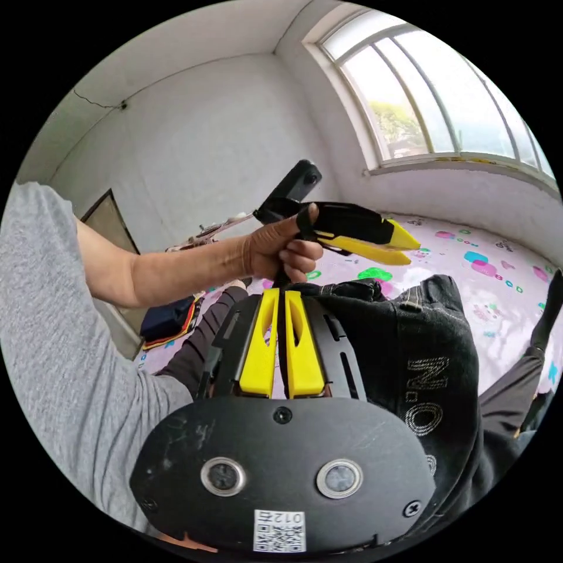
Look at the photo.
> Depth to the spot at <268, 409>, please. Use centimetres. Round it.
5 cm
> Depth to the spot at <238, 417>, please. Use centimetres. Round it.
4 cm
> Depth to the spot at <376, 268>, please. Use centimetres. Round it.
104 cm
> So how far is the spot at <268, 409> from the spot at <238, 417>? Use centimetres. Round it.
1 cm
